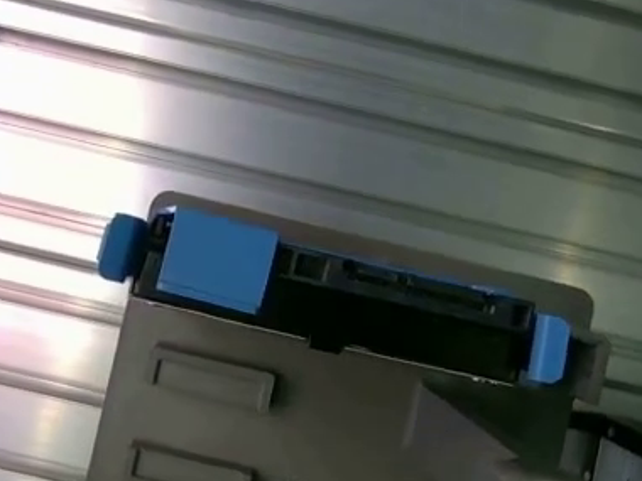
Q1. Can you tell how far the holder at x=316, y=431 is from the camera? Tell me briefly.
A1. Around 31.3 centimetres.

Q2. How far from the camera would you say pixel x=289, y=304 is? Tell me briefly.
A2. Pixel x=289, y=304 sits about 16.7 centimetres away.

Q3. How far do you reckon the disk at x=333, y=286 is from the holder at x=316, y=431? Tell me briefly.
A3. Around 16.5 centimetres, point to point.

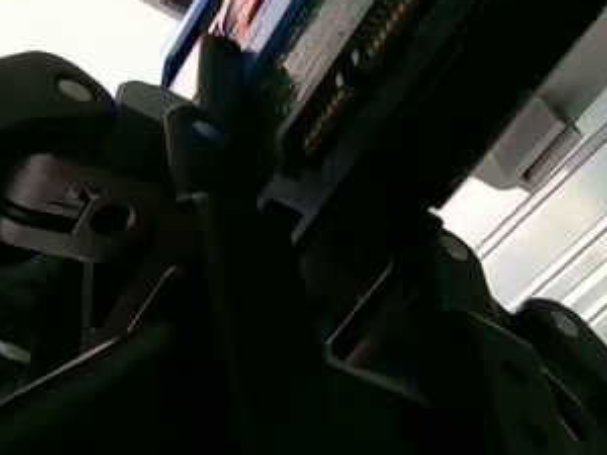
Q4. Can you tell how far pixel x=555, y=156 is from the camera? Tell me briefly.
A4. Around 36.0 centimetres.

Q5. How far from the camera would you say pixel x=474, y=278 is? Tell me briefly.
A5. Pixel x=474, y=278 sits about 12.6 centimetres away.

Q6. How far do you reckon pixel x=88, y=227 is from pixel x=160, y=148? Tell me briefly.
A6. Around 1.8 centimetres, point to point.

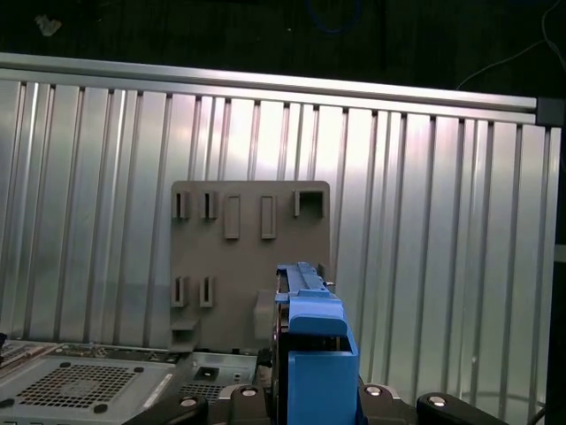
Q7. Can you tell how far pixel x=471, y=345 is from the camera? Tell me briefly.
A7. Around 46.4 centimetres.

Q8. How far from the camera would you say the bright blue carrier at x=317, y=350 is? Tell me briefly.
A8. The bright blue carrier at x=317, y=350 sits about 11.0 centimetres away.

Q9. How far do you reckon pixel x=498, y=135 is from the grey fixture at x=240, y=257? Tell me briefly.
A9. Around 38.5 centimetres, point to point.

